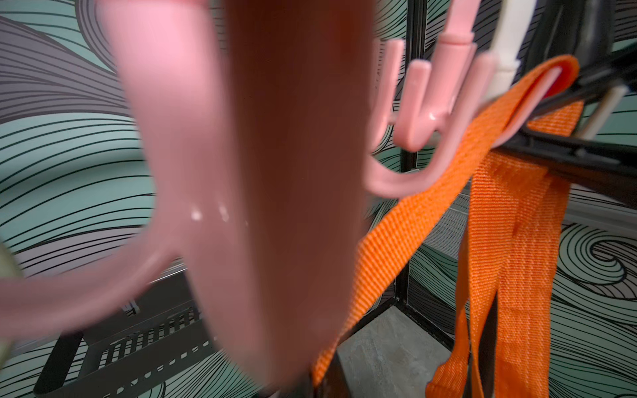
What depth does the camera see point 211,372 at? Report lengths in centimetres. Roughly 49.6 cm.
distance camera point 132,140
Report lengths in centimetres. Roughly 32.8 cm.
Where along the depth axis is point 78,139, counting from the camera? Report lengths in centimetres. Roughly 29.9 cm.
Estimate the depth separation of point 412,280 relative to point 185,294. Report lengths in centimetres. Roughly 35.7 cm.
